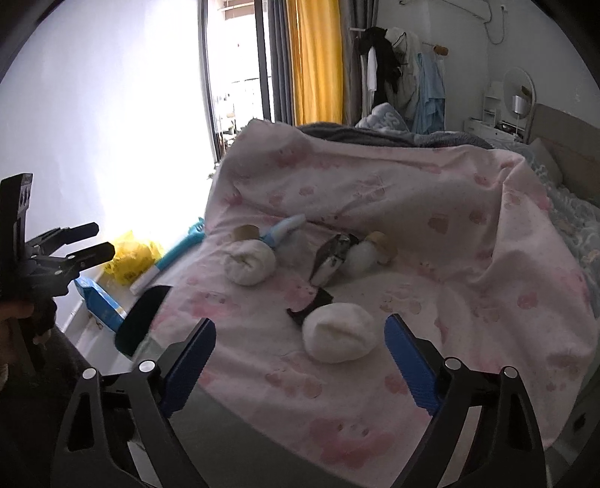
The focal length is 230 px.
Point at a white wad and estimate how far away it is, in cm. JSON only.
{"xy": [339, 332], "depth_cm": 18.1}
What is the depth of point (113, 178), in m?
0.916
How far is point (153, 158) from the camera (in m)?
1.261
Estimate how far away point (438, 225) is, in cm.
28.2
